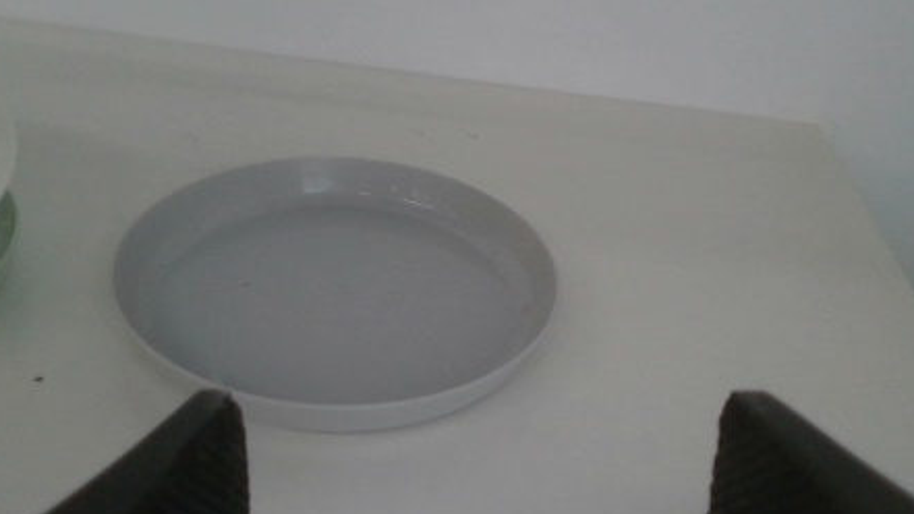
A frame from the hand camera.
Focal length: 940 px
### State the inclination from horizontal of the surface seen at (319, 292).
Around 2 degrees

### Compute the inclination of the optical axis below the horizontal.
Around 33 degrees

